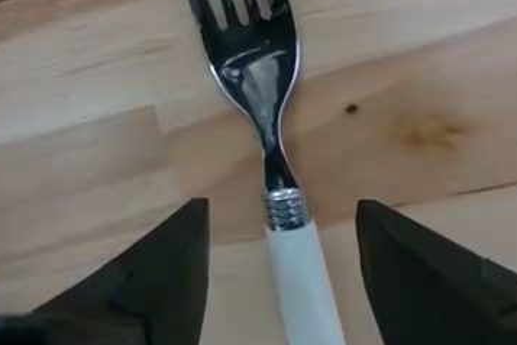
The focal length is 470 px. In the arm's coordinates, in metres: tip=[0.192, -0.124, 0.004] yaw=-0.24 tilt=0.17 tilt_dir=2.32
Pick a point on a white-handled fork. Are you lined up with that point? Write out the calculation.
White-handled fork: at (268, 132)
Going straight down, the gripper lands at: (287, 196)
Gap right in the picture: about -0.006 m
Gap up in the picture: about 0.017 m
Picture right, in the arm's axes = (cos(yaw), sin(yaw)) = (cos(-0.24), sin(-0.24)) = (0.971, -0.238)
Picture up, in the arm's axes = (-sin(yaw), cos(yaw)) = (0.238, 0.971)
Move = gap right * picture right + gap up * picture up = -0.006 * (0.971, -0.238) + 0.017 * (0.238, 0.971) = (-0.002, 0.018) m
New position = tip + move = (0.192, -0.124) + (-0.002, 0.018) = (0.190, -0.106) m
Distance to move = sqrt((-0.002)^2 + 0.018^2) = 0.018 m
Lined up (within 0.02 m)? 0.018 < 0.02, so yes
